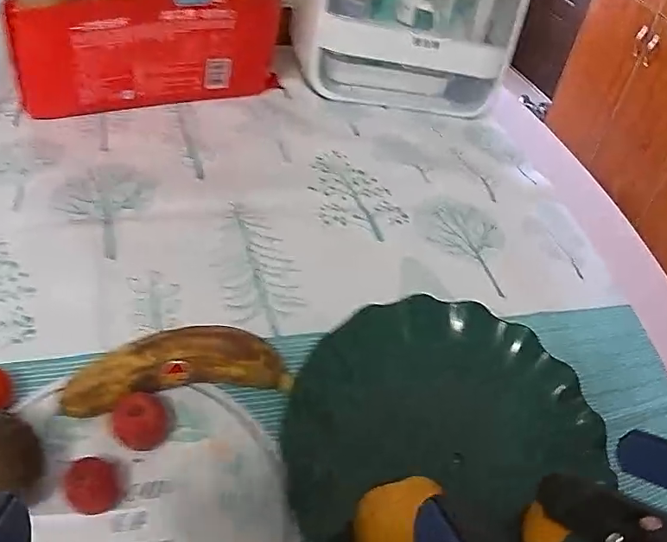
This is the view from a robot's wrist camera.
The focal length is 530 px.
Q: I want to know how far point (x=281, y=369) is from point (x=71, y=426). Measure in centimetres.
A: I get 13.9 cm.
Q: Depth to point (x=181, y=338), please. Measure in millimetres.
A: 315 mm from the camera.
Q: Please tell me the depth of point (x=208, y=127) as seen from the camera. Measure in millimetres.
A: 541 mm from the camera.
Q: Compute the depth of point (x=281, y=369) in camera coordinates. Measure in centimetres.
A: Point (x=281, y=369) sits about 33.4 cm away.
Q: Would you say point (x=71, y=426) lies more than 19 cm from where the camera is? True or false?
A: True
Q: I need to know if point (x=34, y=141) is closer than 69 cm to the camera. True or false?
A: True
